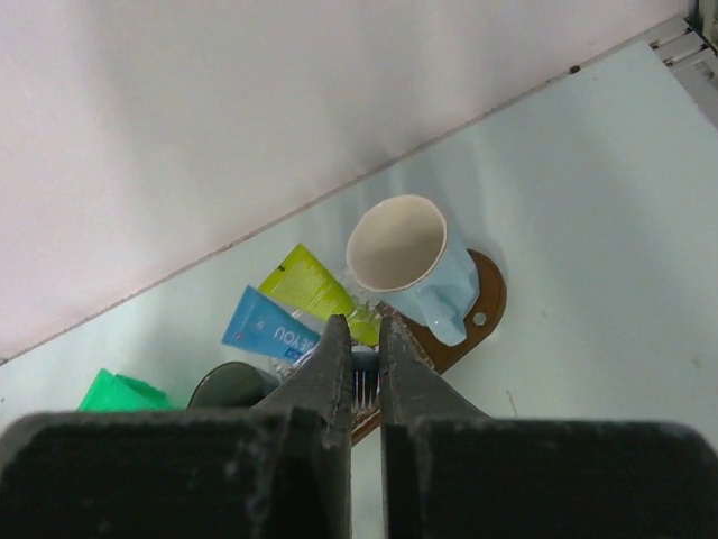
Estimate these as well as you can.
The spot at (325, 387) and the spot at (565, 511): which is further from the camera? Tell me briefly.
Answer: The spot at (325, 387), I'd say.
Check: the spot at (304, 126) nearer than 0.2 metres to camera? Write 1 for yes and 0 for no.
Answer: 0
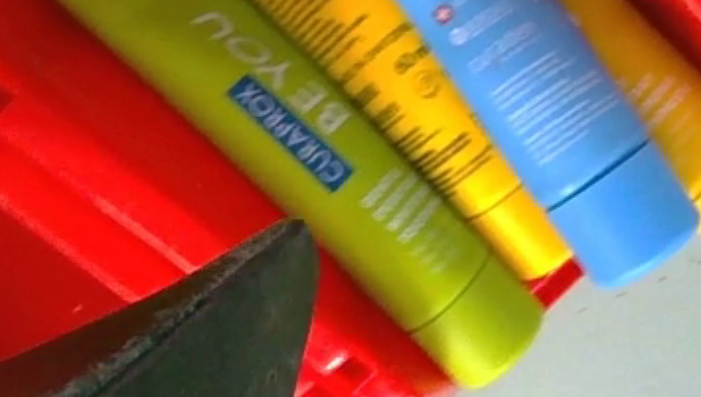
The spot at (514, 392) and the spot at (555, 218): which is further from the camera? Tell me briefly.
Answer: The spot at (514, 392), I'd say.
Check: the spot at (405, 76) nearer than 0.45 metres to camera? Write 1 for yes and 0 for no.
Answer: 1
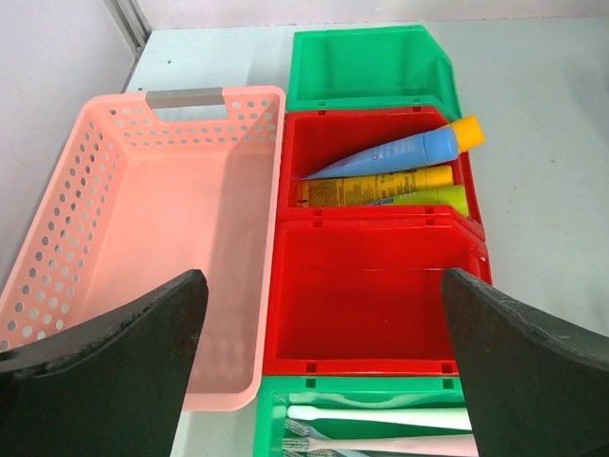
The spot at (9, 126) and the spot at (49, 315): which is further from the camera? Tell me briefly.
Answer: The spot at (9, 126), I'd say.
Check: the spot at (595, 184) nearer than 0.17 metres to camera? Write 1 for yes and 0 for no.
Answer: 0
